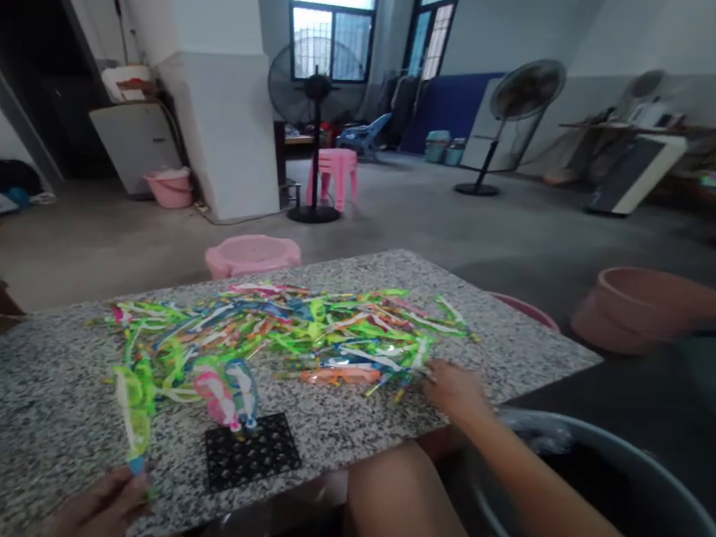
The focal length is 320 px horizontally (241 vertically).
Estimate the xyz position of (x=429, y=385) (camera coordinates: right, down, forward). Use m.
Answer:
(0.105, 0.231, 0.471)

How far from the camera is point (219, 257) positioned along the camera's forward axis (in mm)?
1040

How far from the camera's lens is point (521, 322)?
2.391 ft

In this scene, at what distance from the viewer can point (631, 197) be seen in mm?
3018

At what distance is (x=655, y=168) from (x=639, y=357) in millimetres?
2185

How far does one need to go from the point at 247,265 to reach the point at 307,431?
29.11 inches

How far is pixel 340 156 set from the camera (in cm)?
260.4

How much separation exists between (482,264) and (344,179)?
1.465m

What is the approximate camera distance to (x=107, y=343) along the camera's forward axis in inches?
21.20

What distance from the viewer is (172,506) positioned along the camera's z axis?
30.8 cm

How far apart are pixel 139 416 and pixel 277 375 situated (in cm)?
22.2

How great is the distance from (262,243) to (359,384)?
0.832 metres

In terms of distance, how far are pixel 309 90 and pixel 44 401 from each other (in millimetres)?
2253

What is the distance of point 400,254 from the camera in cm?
102.4

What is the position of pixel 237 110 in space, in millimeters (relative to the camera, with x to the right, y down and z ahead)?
(-713, -1220, 1885)

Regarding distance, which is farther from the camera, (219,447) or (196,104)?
(196,104)

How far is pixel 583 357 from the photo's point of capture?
643 mm

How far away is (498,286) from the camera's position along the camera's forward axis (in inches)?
72.78

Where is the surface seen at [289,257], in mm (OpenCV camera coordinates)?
(-245, -52, 1104)
